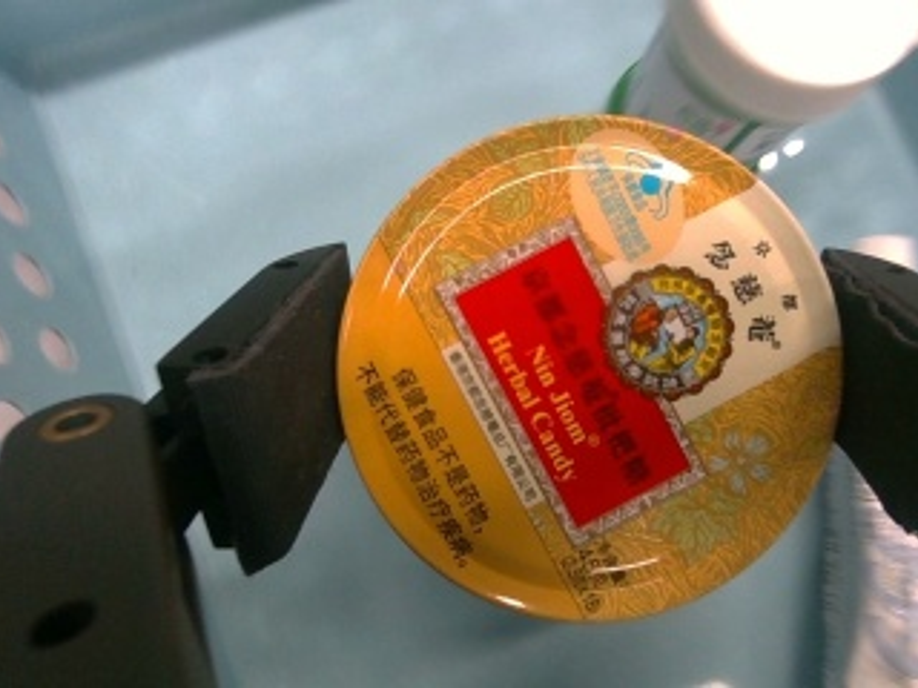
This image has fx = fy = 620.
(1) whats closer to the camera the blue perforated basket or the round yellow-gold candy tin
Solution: The round yellow-gold candy tin
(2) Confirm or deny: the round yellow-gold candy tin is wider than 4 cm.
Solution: Yep
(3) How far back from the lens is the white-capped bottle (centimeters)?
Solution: 9.5 cm
